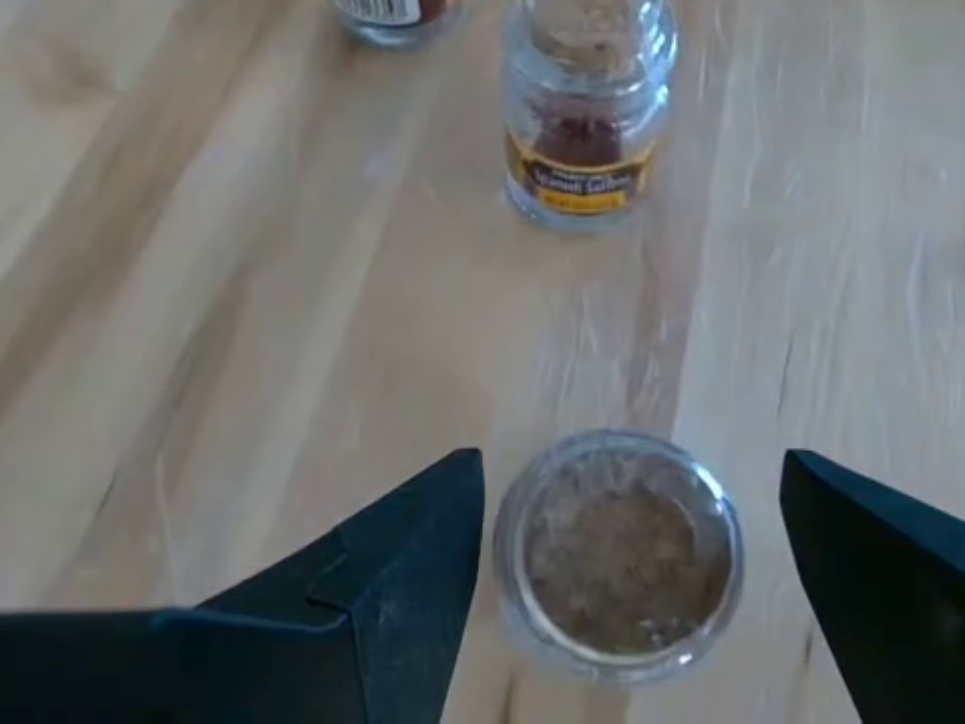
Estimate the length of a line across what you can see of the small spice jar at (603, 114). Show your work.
Physical size ≈ 4.0 cm
Edge pixels: (503, 114), (666, 114)
Size in the image = 666 - 503 = 163 px
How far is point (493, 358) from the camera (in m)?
0.167
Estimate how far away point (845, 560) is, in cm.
8.4
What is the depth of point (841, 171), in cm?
19.7
